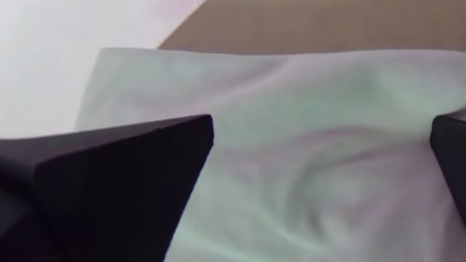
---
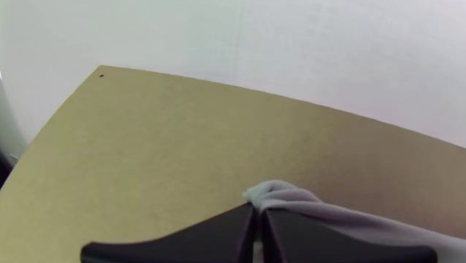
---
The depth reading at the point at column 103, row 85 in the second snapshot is 308 millimeters.
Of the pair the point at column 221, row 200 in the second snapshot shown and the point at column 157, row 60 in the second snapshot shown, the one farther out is the point at column 157, row 60 in the second snapshot shown.
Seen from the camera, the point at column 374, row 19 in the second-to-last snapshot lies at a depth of 158 millimeters.
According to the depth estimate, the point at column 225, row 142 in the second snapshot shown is 255 millimeters from the camera.
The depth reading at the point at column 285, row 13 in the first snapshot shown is 197 millimeters.
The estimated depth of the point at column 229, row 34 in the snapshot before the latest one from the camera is 226 millimeters.
